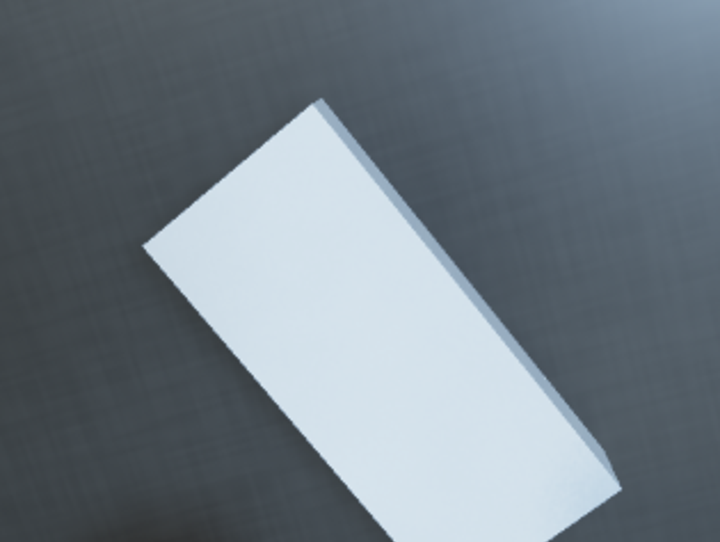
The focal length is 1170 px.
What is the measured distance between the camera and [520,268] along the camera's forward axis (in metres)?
0.19

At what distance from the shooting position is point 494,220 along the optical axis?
0.19 meters

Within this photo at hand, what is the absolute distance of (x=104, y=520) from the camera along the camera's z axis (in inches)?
8.07

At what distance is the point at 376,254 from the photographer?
0.576ft

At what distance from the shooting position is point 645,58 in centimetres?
18.6

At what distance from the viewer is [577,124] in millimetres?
188

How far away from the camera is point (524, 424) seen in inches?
7.07

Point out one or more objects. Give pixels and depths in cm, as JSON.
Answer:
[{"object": "block", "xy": [385, 355], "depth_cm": 17.8}]

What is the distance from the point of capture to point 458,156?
0.623ft
